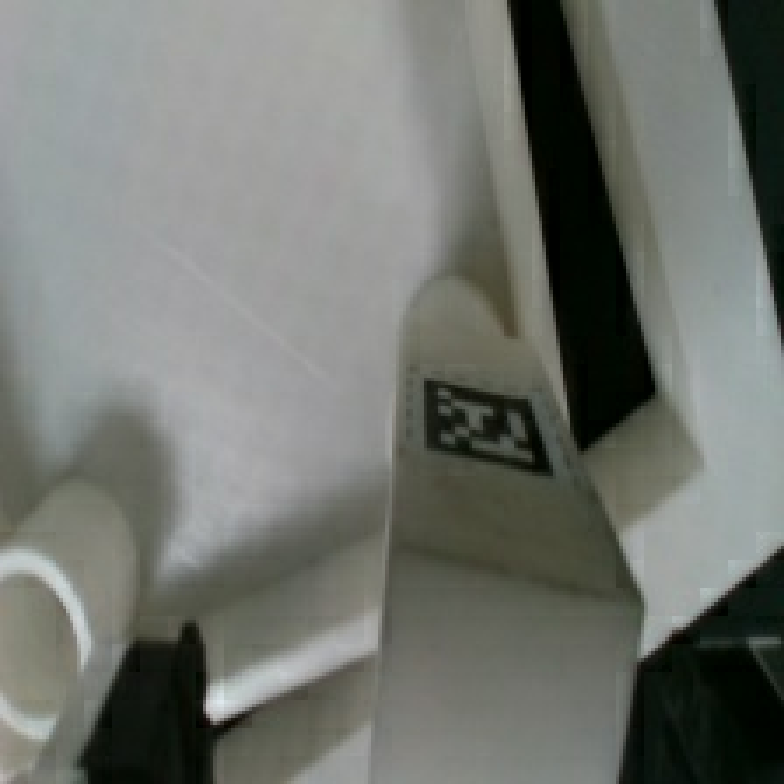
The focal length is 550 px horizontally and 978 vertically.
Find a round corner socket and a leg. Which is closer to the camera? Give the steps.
Round corner socket: at (43, 603), depth ≈ 15.9 cm
Leg: at (498, 526), depth ≈ 7.5 cm
Depths: 7.5 < 15.9
Closer: leg
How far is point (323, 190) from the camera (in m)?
0.145
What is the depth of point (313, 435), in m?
0.156
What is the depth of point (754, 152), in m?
0.143
